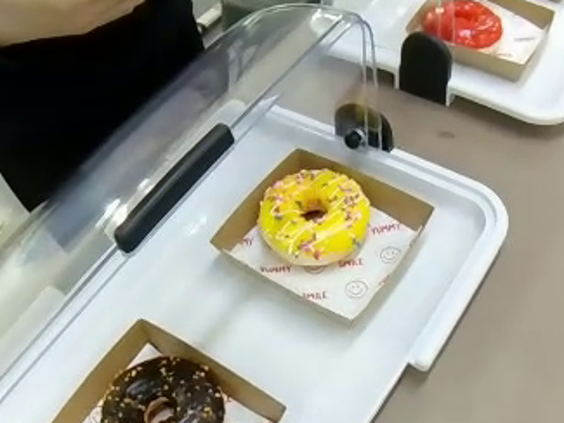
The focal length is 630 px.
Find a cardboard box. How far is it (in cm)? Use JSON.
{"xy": [342, 288], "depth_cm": 50.7}
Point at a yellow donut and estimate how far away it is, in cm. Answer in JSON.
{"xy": [314, 212], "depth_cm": 54.3}
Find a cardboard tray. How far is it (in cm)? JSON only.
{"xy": [535, 13], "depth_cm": 63.8}
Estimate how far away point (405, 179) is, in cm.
54.4
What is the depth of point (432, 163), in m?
0.537
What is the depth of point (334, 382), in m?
0.465
